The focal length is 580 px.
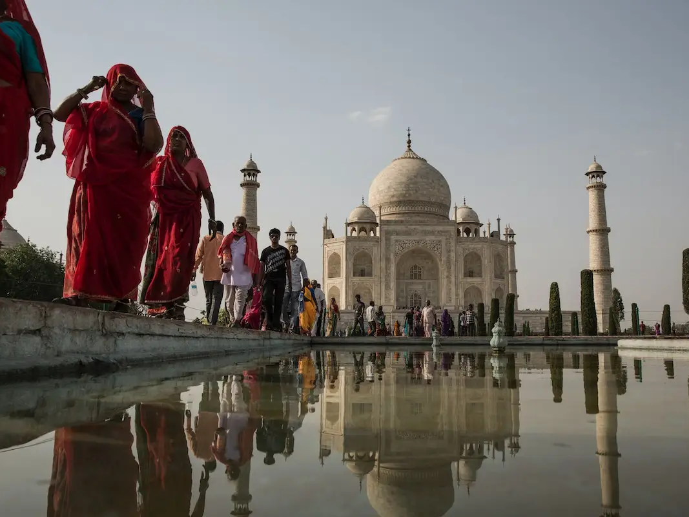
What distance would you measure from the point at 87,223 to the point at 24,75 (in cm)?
89

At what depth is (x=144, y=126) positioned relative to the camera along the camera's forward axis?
3.50m

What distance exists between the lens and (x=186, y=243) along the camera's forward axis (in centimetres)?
447

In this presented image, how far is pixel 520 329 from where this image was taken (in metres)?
28.0

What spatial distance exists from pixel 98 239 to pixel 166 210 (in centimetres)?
122

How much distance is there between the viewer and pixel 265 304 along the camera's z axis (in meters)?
6.90

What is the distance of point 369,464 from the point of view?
1055 mm

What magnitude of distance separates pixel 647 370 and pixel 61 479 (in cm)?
367

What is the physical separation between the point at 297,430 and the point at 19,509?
70 centimetres

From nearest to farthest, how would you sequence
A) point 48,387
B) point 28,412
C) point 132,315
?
point 28,412 → point 48,387 → point 132,315

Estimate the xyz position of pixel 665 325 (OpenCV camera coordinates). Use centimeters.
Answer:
(1274, 265, 2257)

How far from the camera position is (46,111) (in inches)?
108

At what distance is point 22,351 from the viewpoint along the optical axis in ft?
7.22

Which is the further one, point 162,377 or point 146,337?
point 146,337

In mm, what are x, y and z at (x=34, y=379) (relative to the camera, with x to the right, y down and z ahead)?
(-1149, 449, 2157)

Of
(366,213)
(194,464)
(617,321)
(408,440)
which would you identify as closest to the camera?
(194,464)

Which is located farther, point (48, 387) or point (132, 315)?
point (132, 315)

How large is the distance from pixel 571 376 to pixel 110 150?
2938 mm

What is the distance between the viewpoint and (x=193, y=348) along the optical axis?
12.9 feet

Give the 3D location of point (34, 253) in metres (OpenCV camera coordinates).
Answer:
(-11.60, -0.18, 21.78)

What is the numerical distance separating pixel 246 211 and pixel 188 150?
24000mm

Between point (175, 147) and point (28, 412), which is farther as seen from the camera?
point (175, 147)

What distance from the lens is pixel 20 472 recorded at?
0.94m
